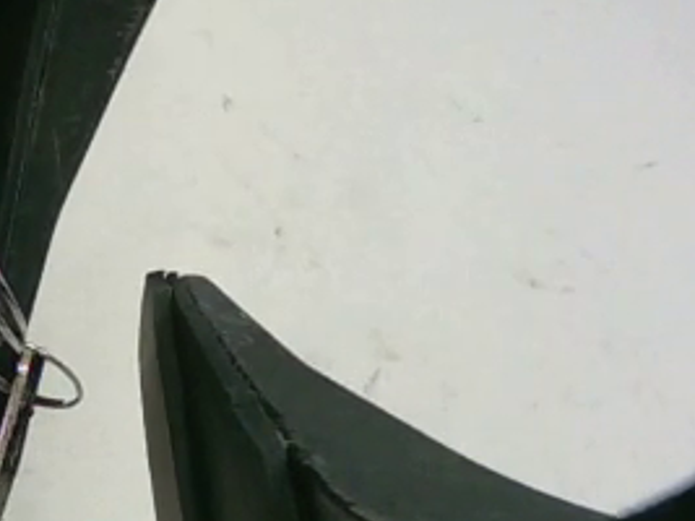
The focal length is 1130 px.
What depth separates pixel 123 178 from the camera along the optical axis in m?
0.52

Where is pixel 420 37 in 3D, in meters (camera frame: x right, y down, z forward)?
(0.039, -0.126, 0.661)

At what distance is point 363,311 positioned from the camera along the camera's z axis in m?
0.56

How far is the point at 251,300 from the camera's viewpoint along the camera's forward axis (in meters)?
0.53

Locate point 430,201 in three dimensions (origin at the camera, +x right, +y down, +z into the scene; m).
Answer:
(0.039, -0.031, 0.611)

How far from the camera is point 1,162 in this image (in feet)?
0.52

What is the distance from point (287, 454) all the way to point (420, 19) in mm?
600

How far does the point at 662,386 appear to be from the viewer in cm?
64.0

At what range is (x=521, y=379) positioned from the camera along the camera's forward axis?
59.2cm

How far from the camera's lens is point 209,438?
10.0 centimetres

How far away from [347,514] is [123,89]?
48.3 cm

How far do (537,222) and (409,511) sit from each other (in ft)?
1.89

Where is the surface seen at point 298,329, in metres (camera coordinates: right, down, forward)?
(-0.024, 0.031, 0.535)

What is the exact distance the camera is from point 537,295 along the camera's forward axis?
62.1 cm

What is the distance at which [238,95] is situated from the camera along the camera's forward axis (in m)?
0.57

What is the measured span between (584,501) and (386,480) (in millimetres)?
516

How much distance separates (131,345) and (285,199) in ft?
0.39
